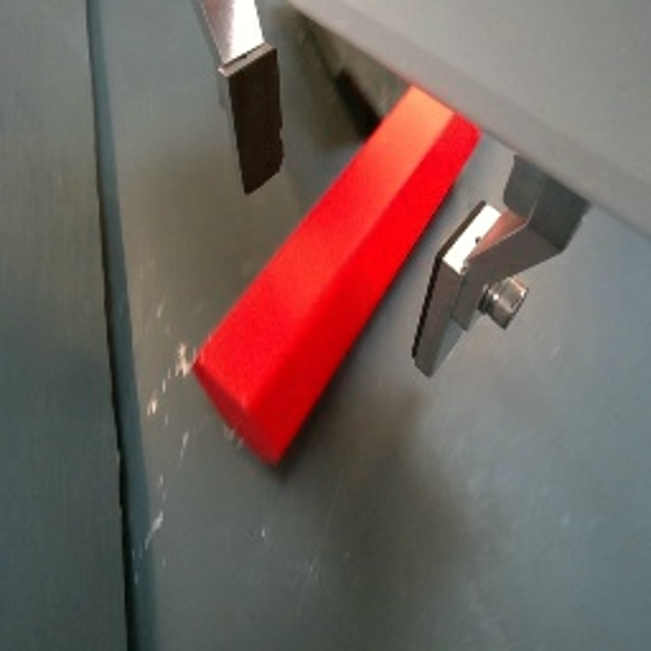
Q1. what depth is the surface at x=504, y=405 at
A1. 15.4cm from the camera.

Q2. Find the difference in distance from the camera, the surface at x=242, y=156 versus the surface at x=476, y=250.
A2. 4.7cm farther.

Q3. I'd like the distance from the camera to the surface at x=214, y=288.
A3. It's about 17.9cm away.

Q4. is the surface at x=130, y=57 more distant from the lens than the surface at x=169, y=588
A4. yes

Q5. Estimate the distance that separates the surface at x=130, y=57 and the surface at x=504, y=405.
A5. My estimate is 26.6cm.

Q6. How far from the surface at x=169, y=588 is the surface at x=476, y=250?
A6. 12.4cm or so.

